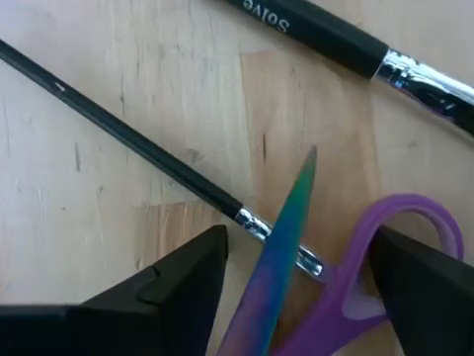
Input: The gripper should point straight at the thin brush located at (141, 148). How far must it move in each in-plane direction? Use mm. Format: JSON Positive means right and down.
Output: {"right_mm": -50, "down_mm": -31}
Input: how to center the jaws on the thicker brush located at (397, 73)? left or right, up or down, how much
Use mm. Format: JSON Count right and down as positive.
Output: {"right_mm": 28, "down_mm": -53}
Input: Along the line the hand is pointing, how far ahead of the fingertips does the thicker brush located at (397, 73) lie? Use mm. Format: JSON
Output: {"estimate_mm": 6}
